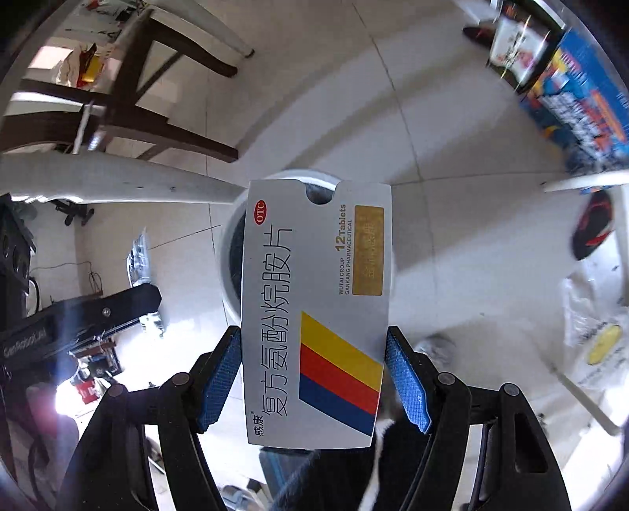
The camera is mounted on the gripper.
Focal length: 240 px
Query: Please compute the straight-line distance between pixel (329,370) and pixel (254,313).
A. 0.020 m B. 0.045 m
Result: B
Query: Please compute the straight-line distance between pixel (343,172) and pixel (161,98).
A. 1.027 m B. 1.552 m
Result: A
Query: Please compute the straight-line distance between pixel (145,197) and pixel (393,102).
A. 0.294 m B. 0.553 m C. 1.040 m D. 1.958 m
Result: B
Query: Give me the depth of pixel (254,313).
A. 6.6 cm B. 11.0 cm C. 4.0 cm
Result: B
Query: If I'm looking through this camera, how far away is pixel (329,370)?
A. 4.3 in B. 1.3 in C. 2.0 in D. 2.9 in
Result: A
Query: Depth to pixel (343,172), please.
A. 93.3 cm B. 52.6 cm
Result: B
